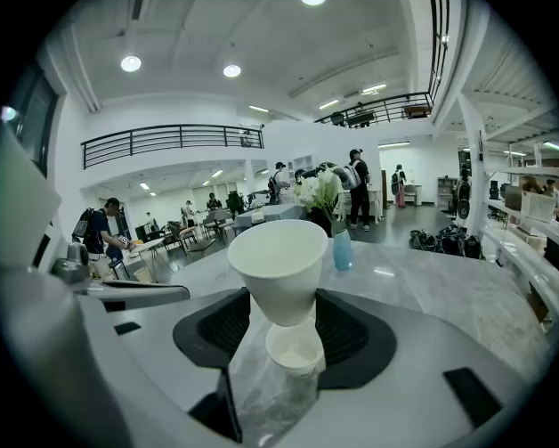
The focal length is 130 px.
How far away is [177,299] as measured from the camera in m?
0.114

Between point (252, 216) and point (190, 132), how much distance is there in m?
4.616

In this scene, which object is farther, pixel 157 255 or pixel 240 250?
pixel 157 255

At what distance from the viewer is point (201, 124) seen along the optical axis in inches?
135.65

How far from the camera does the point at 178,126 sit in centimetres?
299.5

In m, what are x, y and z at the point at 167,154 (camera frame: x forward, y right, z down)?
(2.918, -3.154, -1.954)

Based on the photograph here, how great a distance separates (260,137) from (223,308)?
5967mm

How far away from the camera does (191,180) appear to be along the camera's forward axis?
4516mm

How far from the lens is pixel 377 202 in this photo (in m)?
2.538

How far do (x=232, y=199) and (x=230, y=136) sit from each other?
2.314 m

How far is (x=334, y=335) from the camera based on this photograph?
0.074 m

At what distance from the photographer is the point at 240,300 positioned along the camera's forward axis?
0.092 m

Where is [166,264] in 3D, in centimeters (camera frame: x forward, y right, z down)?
(245.7, -256.3, 90.0)

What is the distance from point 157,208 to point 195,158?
2.746m

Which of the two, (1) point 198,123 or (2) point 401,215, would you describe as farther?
(1) point 198,123

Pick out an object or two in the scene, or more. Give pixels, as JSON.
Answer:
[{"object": "white cup", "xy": [278, 263]}]

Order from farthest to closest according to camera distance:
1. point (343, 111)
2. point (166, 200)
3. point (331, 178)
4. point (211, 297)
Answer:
point (166, 200) → point (343, 111) → point (331, 178) → point (211, 297)

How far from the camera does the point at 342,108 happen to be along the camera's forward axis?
4.973 metres
